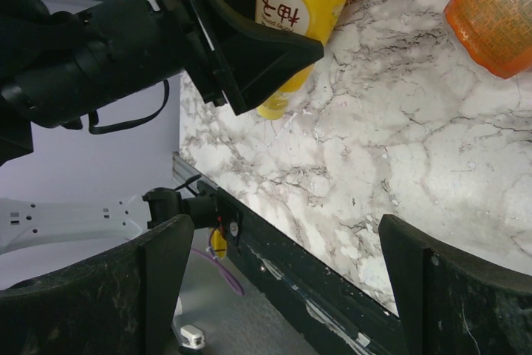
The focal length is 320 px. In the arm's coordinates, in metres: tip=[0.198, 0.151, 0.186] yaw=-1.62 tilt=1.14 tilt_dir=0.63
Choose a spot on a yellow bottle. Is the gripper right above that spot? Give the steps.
Yellow bottle: at (306, 18)
Going straight down, the gripper lands at: (466, 189)
Error right in the image ≈ -0.071 m
Error up in the image ≈ 0.129 m
Image right, in the arm's axes = (cos(yaw), sin(yaw)) = (cos(-1.62), sin(-1.62)) = (-0.049, -0.999)
Image up, in the arm's axes = (-sin(yaw), cos(yaw)) = (0.999, -0.049)
Move = error right × image right + error up × image up = -0.071 × (-0.049, -0.999) + 0.129 × (0.999, -0.049) = (0.132, 0.065) m
New position = tip + move = (0.198, 0.151) + (0.132, 0.065) = (0.330, 0.216) m
Distance to move = √(0.132² + 0.065²) = 0.147 m
Lined up (within 0.02 m)? 0.147 ≥ 0.02, so no
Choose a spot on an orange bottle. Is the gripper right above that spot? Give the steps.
Orange bottle: at (510, 31)
Going straight down, the gripper lands at: (466, 189)
Error right in the image ≈ 0.048 m
Error up in the image ≈ 0.094 m
Image right, in the arm's axes = (cos(yaw), sin(yaw)) = (cos(-1.62), sin(-1.62)) = (-0.049, -0.999)
Image up, in the arm's axes = (-sin(yaw), cos(yaw)) = (0.999, -0.049)
Move = error right × image right + error up × image up = 0.048 × (-0.049, -0.999) + 0.094 × (0.999, -0.049) = (0.092, -0.053) m
New position = tip + move = (0.198, 0.151) + (0.092, -0.053) = (0.290, 0.098) m
Distance to move = √(0.092² + (-0.053)²) = 0.106 m
Lined up (within 0.02 m)? 0.106 ≥ 0.02, so no
